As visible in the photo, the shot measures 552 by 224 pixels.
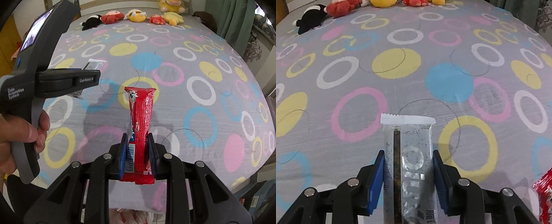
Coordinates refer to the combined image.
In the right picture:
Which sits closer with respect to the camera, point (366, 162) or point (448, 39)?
point (366, 162)

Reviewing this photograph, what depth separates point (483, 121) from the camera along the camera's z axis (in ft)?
0.772

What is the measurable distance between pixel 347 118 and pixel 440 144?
0.155 meters

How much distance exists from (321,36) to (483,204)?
2.035ft

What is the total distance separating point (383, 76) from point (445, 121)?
0.487 feet

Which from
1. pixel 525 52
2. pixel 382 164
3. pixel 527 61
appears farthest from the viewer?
pixel 525 52

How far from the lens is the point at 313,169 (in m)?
0.176

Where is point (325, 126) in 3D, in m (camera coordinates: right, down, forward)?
(-0.149, 0.024, 0.220)

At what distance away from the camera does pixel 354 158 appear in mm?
192

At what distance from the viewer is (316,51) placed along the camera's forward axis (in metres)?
0.366

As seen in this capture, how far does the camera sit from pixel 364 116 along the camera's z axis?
233 mm

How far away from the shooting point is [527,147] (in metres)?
0.206

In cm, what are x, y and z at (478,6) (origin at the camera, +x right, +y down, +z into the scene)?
(39.6, -63.5, 67.2)

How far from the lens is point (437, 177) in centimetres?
9.2

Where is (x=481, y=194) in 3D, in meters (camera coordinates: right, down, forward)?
(0.036, 0.043, 0.064)

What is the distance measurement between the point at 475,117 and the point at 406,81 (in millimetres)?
141

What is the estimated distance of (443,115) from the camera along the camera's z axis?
239 millimetres

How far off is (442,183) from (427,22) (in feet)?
1.686

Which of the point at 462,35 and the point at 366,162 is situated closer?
the point at 366,162

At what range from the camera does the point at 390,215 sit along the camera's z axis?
0.086 metres

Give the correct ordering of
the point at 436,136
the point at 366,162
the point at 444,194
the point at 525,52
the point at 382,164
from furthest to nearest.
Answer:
the point at 525,52 > the point at 436,136 > the point at 366,162 > the point at 382,164 > the point at 444,194

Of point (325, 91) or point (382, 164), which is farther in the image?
point (325, 91)

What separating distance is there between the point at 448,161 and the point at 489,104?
0.453 feet
